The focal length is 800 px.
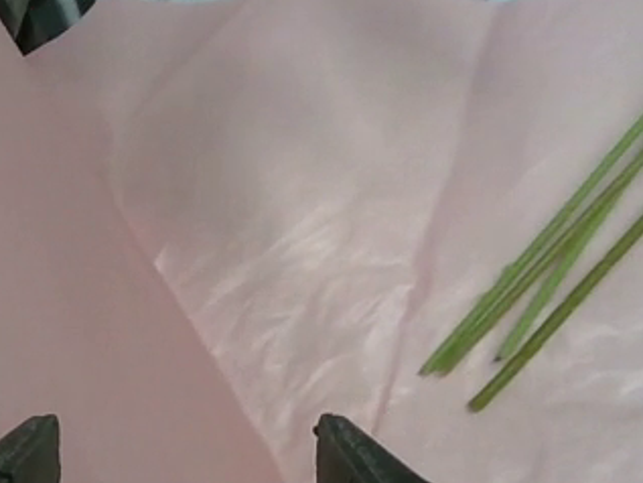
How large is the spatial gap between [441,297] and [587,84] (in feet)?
0.46

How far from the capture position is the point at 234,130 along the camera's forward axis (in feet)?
1.59

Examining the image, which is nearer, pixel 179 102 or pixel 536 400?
pixel 536 400

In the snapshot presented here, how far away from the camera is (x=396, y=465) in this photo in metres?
0.12

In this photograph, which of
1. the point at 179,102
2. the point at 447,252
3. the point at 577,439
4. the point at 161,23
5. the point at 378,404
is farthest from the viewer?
the point at 161,23

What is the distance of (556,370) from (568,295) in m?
0.04

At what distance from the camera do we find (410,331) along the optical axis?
400 millimetres

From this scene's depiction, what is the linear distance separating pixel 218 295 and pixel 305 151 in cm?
9.9

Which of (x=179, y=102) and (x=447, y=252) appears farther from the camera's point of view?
(x=179, y=102)

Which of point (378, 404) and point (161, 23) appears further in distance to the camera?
point (161, 23)

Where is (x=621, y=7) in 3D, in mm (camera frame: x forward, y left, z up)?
(467, -156, 123)

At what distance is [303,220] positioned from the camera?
0.44m

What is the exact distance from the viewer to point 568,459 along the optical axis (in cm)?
35.7

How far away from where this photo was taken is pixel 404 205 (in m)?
0.43

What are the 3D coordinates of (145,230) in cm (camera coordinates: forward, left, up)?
(46.2, 10.4, 0.7)

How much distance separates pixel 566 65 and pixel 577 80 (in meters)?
0.01

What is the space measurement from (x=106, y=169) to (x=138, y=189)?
27 millimetres

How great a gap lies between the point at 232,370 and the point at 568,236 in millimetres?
173

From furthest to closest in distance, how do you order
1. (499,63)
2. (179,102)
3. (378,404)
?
(179,102) → (499,63) → (378,404)

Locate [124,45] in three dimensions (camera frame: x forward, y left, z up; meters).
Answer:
(0.538, 0.133, 0.132)

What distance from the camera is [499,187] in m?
0.43

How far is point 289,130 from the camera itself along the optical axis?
476 mm

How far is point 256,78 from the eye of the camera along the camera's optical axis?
0.50 metres
